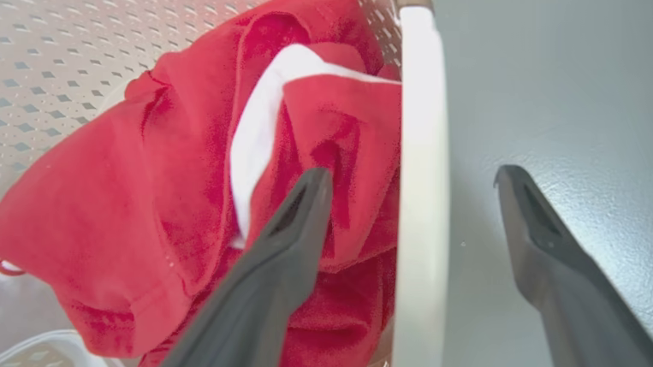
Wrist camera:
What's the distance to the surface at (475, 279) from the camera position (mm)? About 225 mm.
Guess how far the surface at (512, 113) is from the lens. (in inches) About 8.7 in.
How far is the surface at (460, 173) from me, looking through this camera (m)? About 0.227 m.
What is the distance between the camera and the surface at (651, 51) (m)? About 0.192 m.
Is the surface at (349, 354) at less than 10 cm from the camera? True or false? False.
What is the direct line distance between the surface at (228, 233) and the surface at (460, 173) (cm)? About 13.5 cm.
